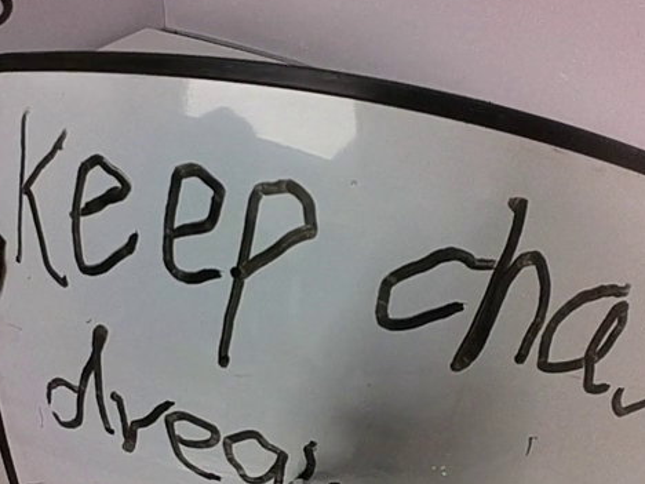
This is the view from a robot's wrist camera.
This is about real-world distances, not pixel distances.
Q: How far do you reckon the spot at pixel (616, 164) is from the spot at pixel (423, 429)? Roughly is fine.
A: Roughly 86 millimeters
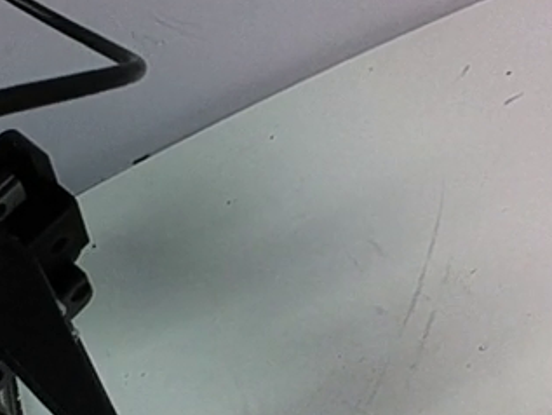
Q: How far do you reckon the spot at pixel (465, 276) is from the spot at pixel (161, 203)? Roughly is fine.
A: Roughly 282 millimeters
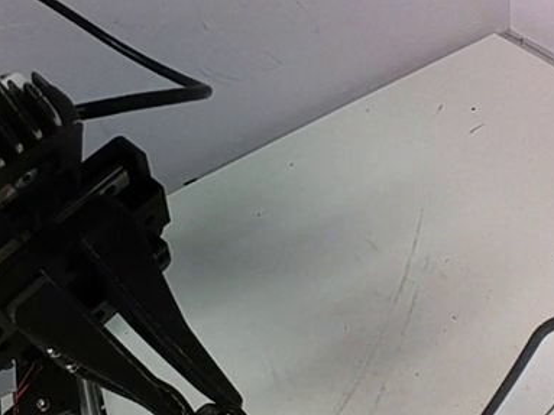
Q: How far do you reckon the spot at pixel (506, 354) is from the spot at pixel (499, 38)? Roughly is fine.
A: Roughly 516 millimeters
